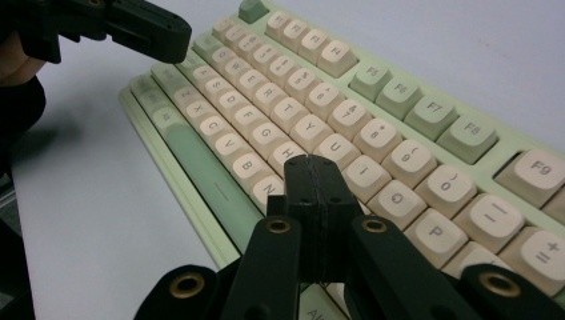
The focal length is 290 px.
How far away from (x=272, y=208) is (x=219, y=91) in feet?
0.398

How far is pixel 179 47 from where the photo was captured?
0.536ft

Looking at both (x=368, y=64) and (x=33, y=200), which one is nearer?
(x=368, y=64)

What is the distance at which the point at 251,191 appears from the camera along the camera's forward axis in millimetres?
140

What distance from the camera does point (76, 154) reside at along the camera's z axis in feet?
0.719

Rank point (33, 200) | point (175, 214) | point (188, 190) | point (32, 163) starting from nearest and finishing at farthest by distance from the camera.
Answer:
point (188, 190) → point (175, 214) → point (33, 200) → point (32, 163)

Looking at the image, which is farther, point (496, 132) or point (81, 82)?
point (81, 82)

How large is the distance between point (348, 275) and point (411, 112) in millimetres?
98

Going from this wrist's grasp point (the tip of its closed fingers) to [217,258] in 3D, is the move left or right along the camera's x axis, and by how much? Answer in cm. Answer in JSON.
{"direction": "left", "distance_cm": 3.8}

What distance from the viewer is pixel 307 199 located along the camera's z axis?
76 millimetres

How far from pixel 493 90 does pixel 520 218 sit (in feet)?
0.369

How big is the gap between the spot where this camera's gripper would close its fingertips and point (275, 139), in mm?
46

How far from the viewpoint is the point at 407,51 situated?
21.7cm

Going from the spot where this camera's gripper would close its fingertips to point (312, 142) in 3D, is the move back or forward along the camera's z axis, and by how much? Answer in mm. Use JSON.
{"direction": "forward", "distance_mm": 35}

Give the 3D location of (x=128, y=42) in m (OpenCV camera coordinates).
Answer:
(-0.084, -0.065, 0.158)

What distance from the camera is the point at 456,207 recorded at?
0.377 feet

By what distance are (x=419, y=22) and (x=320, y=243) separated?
0.231 meters

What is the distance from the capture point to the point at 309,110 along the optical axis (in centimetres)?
16.3

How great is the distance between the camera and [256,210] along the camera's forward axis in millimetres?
137

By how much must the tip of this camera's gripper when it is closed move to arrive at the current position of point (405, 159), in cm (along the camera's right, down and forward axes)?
(4.6, -0.7, 1.6)

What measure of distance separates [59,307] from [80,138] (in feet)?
0.422

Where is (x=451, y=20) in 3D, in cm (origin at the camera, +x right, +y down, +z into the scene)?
(13.4, -11.0, 22.8)

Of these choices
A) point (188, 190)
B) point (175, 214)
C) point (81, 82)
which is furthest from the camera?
point (81, 82)

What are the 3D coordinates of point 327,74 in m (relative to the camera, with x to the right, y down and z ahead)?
(0.028, -0.052, 0.176)

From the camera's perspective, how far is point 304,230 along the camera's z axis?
0.243 ft

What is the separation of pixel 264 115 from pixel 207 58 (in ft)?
0.261

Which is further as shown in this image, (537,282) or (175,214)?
(175,214)
